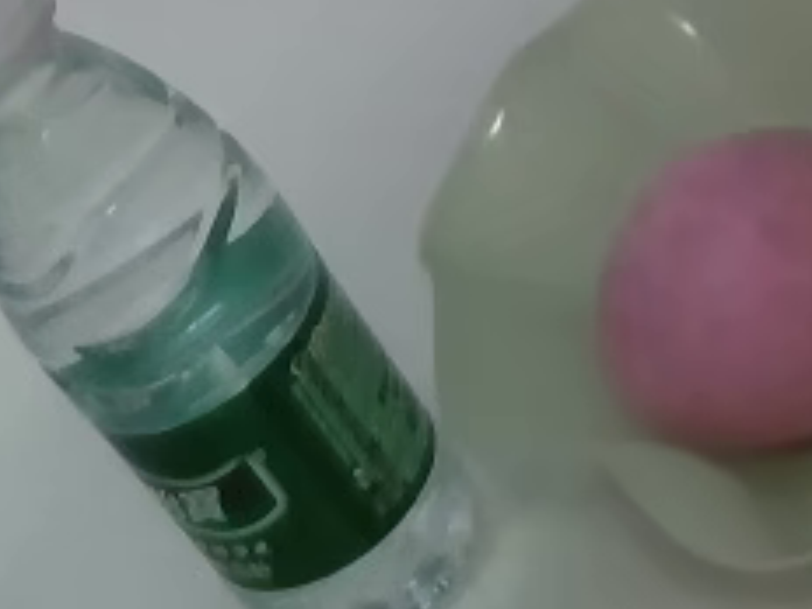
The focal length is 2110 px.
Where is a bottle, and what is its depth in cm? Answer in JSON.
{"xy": [145, 257], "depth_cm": 39.9}
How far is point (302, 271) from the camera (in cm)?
41.7
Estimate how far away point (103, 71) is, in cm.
39.6
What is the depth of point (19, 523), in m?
0.574
